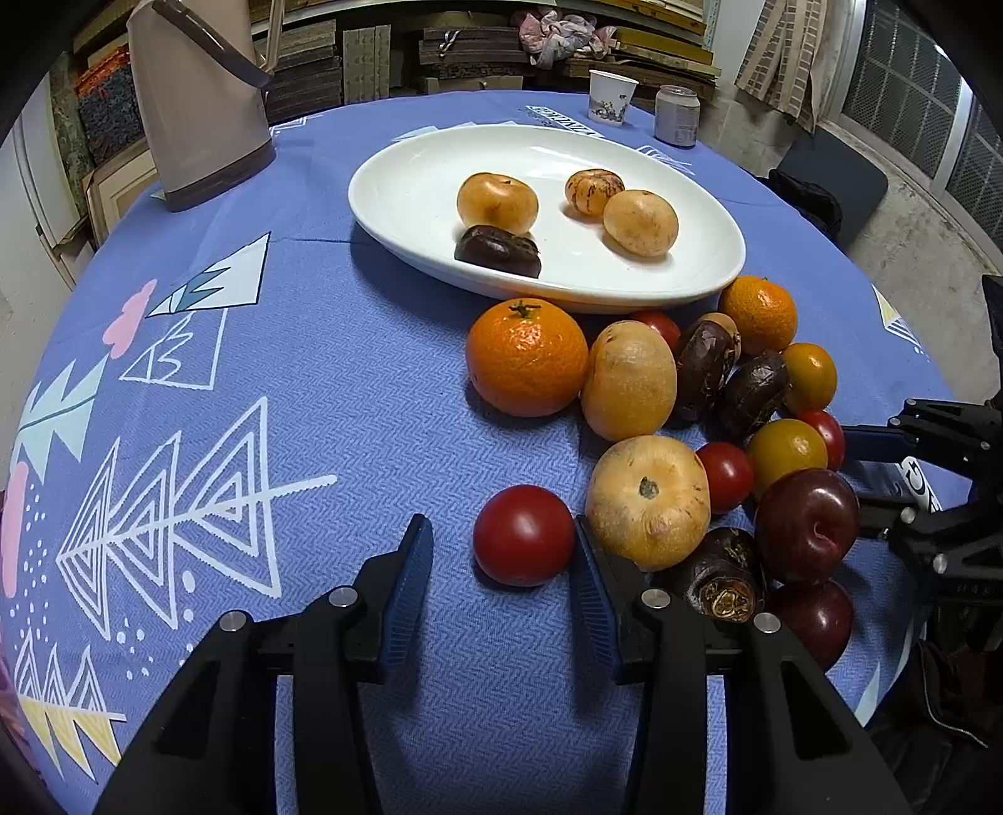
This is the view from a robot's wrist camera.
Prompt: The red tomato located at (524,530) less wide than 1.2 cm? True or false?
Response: False

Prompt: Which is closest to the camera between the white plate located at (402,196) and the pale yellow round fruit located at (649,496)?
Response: The pale yellow round fruit is nearer the lens.

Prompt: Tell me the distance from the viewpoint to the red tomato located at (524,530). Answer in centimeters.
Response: Estimated at 10.3 cm.

